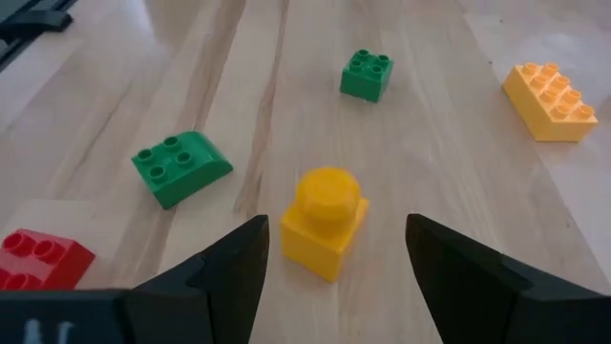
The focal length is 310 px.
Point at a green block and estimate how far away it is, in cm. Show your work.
Location: (183, 163)
Endpoints: (146, 184), (212, 145)
Apparent span = sqrt((212 - 146)^2 + (184 - 145)^2) = 77 px
Actual span: about 4.1 cm
Distance from the camera = focal length * actual span / apparent span = 310 * 4.1 / 77 = 16.5 cm
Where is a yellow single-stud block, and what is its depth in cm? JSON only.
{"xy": [323, 216], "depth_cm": 10.8}
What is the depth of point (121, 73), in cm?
24.1
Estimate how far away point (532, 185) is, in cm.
18.3
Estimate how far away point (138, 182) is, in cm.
17.9
